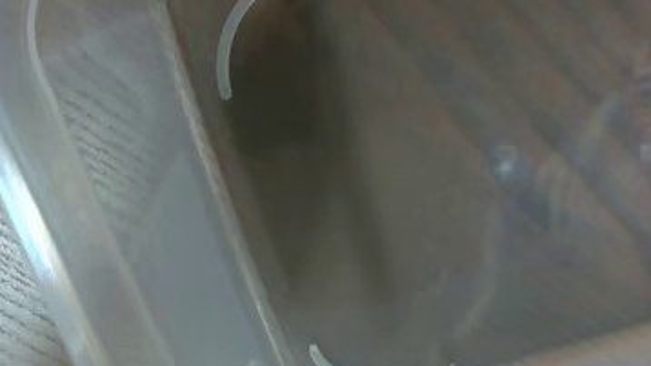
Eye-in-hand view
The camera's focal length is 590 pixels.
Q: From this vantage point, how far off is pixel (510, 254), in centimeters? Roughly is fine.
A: 20cm.
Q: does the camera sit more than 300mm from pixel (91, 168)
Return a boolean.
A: False
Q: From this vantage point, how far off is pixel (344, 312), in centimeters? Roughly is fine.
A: 20cm.
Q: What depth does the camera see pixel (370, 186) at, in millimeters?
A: 189mm.
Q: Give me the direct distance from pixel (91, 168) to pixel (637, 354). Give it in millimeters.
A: 209mm.
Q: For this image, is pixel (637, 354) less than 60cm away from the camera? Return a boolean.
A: True
